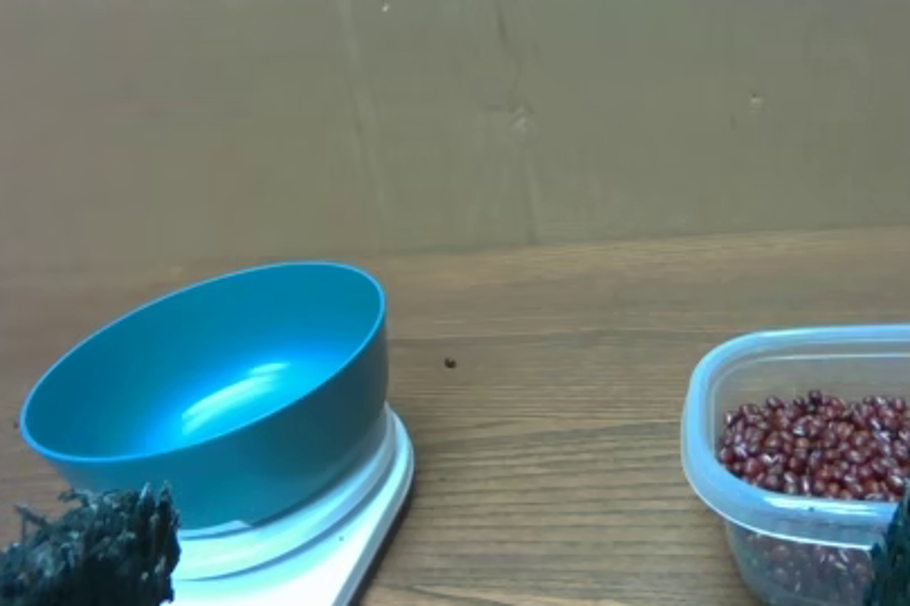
The gripper is lined up with the scale seen at (268,577) once it moves 0.116 m left and 0.183 m down.
The depth of the bowl seen at (214,398) is 0.407 m.
With respect to the fingers, the bowl seen at (214,398) is located on the left.
Measured along the approach axis, the fingertips are short of the scale seen at (268,577) by 0.155 m.
